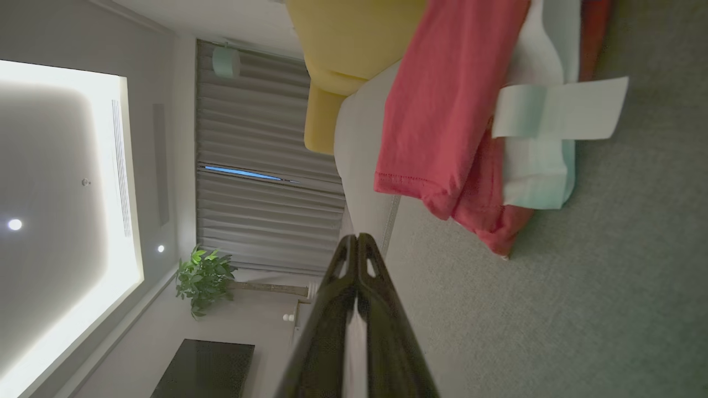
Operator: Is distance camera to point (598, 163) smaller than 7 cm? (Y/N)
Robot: N
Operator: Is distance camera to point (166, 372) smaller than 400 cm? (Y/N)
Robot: Y
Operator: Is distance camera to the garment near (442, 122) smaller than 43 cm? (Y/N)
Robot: Y
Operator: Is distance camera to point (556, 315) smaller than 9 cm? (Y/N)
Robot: N
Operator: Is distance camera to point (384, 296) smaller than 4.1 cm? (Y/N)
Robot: N
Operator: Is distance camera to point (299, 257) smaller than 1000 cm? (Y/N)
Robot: Y
